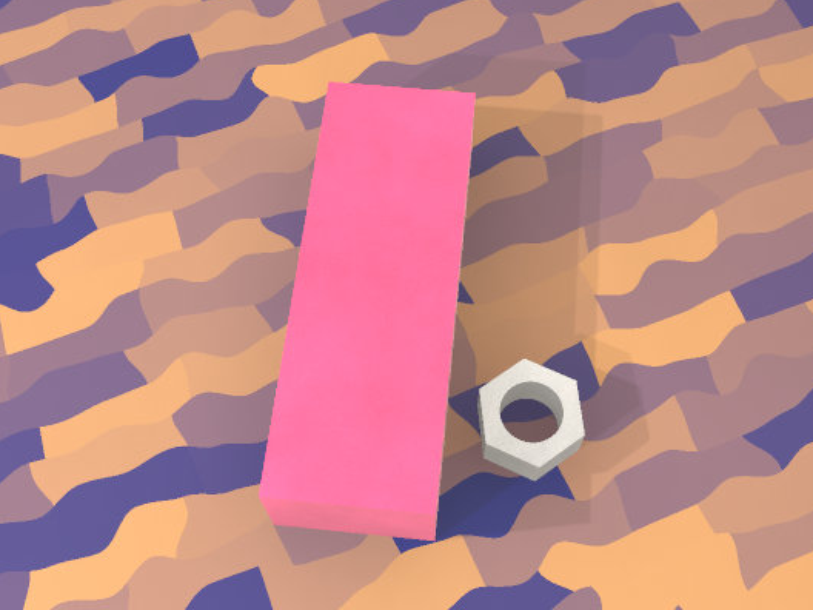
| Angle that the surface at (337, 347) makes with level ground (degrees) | 0 |
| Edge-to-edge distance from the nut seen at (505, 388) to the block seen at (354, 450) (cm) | 1.0 |
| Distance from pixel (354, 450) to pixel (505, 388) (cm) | 5.8 |
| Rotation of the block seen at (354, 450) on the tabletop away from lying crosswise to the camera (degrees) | 84 |
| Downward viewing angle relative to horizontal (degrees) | 66 |
